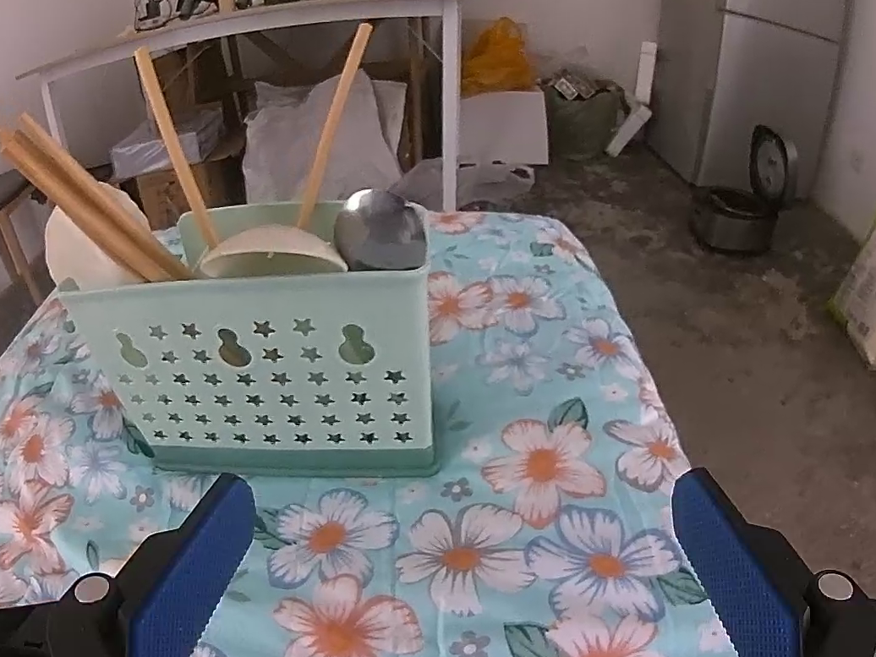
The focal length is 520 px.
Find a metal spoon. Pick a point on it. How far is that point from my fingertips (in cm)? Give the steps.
Where the fingertips would meet: pixel (471, 480), depth: about 12.9 cm
Metal spoon: pixel (379, 228), depth: about 18.4 cm
Ahead = object depth - fingertip depth = 18.4 - 12.9 = 5.5 cm
Right of the fingertips: about -3.3 cm
Down from the fingertips: about -7.6 cm
Total distance = sqrt(ahead^2 + right^2 + down^2) = sqrt(5.5^2 + (-3.3)^2 + (-7.6)^2) = 9.9 cm
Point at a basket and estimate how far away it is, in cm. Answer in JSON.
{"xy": [262, 373], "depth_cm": 22.7}
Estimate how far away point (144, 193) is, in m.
1.235
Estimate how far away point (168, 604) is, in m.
0.066
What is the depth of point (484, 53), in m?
1.734
